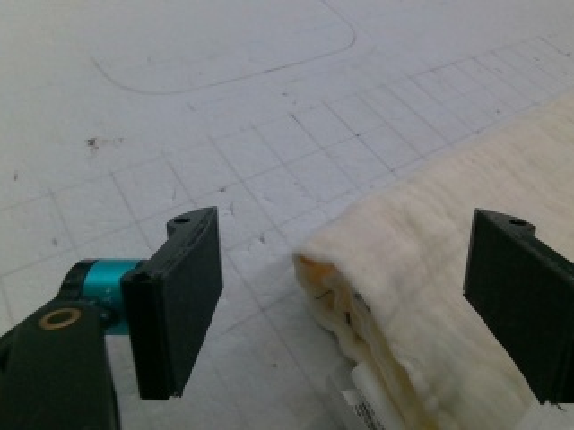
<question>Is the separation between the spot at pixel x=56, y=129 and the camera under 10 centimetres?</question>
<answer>no</answer>
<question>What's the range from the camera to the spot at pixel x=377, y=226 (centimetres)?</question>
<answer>11.8 centimetres</answer>
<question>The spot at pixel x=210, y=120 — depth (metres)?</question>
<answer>0.169 metres</answer>
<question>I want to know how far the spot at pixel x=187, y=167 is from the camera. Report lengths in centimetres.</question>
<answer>15.2 centimetres</answer>
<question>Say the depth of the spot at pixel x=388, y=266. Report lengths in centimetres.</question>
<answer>10.7 centimetres</answer>
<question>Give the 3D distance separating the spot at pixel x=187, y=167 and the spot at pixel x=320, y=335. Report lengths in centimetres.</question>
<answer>8.1 centimetres</answer>
